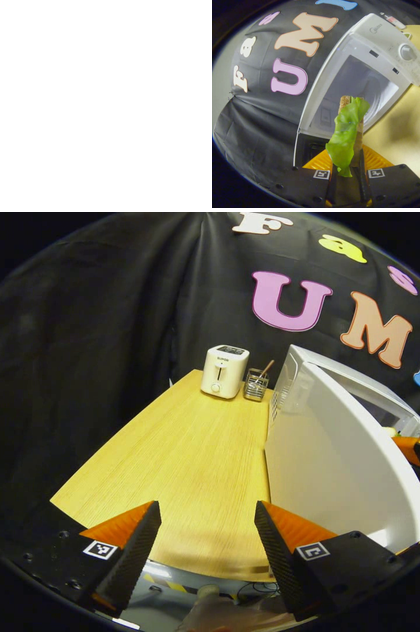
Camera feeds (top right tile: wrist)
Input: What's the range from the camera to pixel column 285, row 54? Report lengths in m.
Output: 0.476 m
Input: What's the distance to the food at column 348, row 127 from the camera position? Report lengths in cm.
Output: 10.0 cm
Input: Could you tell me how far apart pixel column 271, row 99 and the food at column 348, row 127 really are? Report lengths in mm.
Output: 723 mm
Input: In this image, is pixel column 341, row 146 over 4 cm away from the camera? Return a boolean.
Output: True
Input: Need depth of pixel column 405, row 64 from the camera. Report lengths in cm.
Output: 10.7 cm
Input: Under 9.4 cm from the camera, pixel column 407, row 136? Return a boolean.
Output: False
